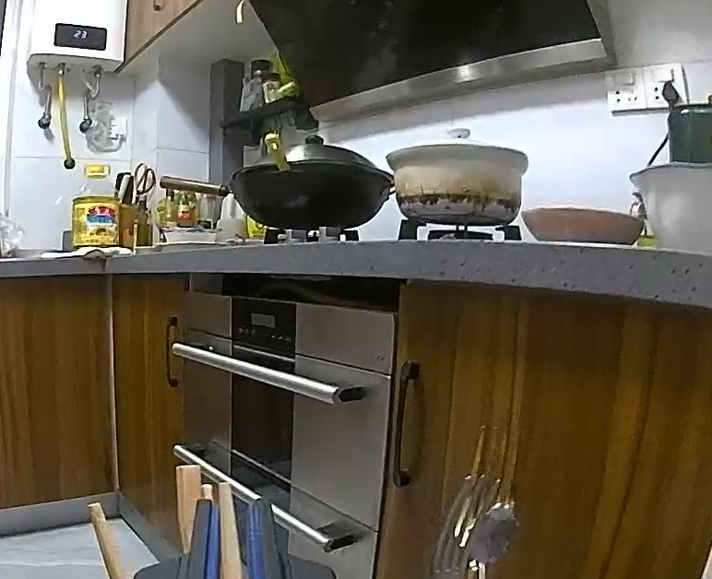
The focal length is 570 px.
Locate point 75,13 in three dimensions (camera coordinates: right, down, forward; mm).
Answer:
(-928, -1044, 1696)

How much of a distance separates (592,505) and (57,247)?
188.5 cm

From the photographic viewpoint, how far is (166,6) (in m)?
1.587

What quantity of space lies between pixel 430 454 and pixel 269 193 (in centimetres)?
69.8

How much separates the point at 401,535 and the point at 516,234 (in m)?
0.557

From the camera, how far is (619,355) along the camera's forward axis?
1.551ft

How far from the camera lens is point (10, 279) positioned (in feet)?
4.168

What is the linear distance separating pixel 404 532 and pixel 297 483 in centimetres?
22.7

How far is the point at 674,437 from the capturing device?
42.5 cm

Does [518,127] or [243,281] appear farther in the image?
[518,127]

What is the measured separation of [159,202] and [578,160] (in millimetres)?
1341

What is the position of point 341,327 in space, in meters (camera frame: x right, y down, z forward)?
(-0.019, 0.051, 0.755)

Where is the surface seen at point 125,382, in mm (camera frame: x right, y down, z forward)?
(-605, 239, 1398)

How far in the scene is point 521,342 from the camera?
55.3 centimetres

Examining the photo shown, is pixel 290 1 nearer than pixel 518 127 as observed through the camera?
No

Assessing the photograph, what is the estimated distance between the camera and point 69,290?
1.383 meters

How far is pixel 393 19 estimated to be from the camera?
121.8 cm

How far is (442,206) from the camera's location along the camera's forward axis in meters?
0.894

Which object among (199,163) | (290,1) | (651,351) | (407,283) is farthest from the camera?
(199,163)

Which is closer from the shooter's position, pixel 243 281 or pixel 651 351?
pixel 651 351

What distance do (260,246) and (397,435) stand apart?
1.181 ft

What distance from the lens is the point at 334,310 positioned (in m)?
0.768

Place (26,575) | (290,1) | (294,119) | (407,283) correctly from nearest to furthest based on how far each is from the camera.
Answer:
1. (407,283)
2. (26,575)
3. (290,1)
4. (294,119)
